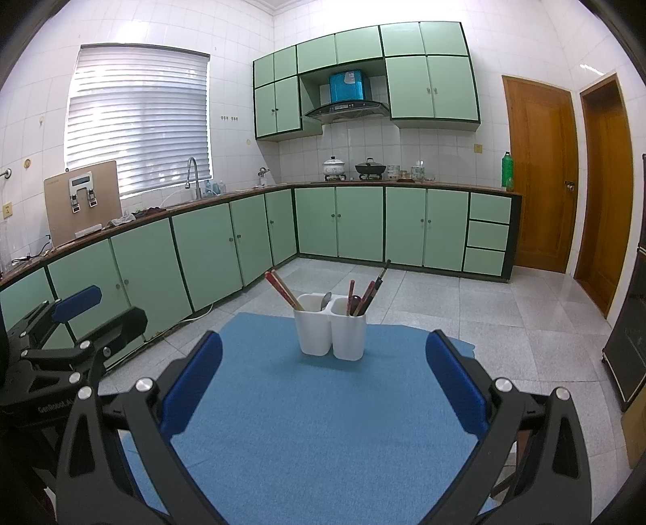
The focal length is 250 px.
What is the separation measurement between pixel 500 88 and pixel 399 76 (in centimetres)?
109.9

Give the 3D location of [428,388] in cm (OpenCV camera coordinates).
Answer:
(19.8, 23.5, 39.8)

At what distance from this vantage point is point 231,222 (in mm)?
1712

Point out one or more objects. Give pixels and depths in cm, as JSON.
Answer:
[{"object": "white two-compartment utensil holder", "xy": [326, 331], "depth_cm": 48.7}, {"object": "silver spoon", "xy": [326, 301], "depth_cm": 51.5}, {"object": "blue mat", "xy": [323, 412], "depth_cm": 37.4}]

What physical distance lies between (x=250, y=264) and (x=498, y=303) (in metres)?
1.956

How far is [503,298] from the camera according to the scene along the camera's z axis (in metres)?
1.517

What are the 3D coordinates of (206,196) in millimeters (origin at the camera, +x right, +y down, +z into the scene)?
(-1064, -619, 1999)

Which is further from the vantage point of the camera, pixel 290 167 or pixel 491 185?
pixel 290 167

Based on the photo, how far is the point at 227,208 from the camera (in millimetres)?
1653

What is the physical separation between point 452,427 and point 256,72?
10.630 feet

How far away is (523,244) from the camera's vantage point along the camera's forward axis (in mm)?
1934

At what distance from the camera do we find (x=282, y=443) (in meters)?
0.313

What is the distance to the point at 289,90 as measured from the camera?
207.2 centimetres

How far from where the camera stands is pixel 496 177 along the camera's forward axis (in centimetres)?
187.4

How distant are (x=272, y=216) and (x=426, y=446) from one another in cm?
209.5

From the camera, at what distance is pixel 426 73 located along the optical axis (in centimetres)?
147.2

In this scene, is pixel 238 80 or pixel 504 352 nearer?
pixel 504 352

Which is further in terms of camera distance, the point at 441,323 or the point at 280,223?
the point at 280,223
